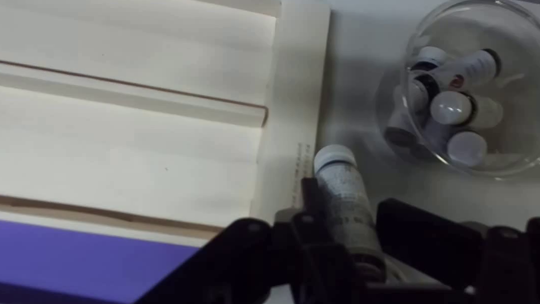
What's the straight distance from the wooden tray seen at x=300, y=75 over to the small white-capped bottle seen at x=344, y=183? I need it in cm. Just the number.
12.0
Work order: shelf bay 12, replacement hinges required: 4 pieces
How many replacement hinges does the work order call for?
4 pieces
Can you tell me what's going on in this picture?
A black robotic gripper is at a small white-capped bottle beside a pale compartmented tray, with more small bottles in a clear round dish nearby.
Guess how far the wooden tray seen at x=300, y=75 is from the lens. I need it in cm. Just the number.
26.3
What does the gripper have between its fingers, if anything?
A small white-capped bottle
